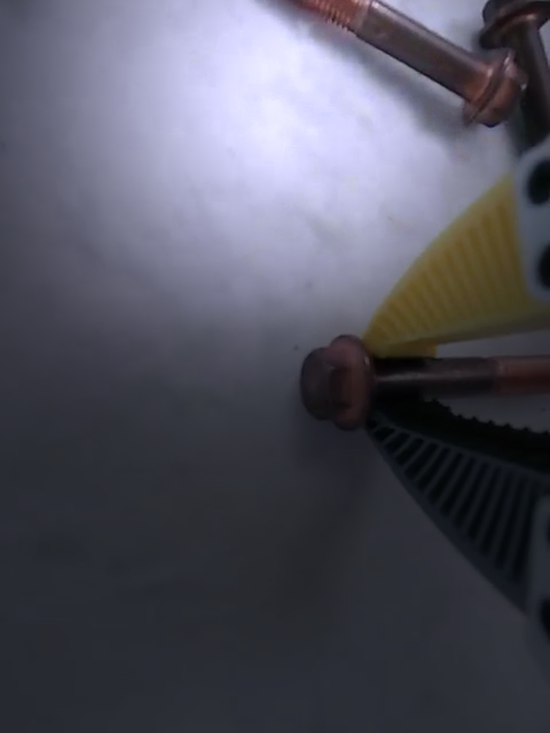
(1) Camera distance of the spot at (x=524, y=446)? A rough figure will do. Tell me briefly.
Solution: Looks like 0.09 meters.
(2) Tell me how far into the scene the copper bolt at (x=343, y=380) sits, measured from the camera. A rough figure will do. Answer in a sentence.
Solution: It's about 0.11 meters away.
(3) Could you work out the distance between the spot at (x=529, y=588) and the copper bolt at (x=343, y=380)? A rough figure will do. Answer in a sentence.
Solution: It's about 0.05 meters.
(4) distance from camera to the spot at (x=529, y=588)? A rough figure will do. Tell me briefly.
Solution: Close to 0.08 meters.
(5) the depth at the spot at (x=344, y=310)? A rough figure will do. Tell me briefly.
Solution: Estimated at 0.14 meters.
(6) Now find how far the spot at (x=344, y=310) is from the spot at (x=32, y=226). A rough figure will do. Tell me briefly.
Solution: Approximately 0.08 meters.
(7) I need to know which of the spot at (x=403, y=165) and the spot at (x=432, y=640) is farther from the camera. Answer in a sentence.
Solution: It would be the spot at (x=403, y=165).
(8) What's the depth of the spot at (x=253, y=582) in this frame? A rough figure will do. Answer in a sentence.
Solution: I'd say 0.12 meters.
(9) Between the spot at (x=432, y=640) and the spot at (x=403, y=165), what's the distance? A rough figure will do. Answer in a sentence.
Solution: I'd say 0.13 meters.
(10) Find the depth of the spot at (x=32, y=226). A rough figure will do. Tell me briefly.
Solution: Depth: 0.12 meters.
